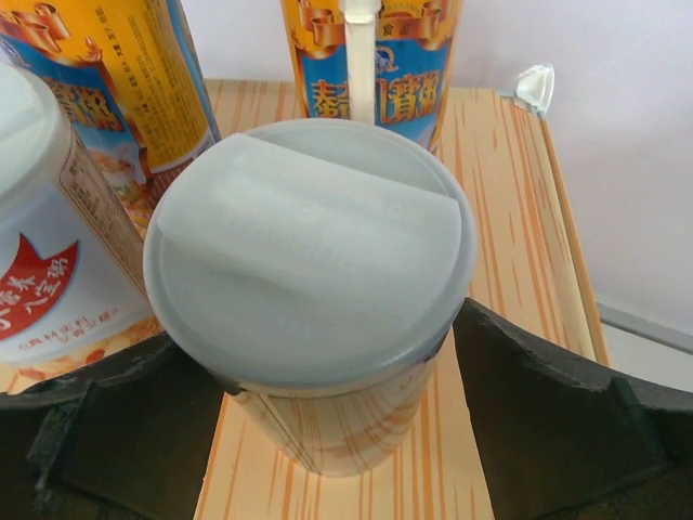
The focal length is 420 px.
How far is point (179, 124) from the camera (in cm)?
18.0
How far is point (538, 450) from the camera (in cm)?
8.5
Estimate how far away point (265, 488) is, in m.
0.162
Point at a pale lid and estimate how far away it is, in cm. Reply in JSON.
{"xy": [309, 264], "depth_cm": 8.9}
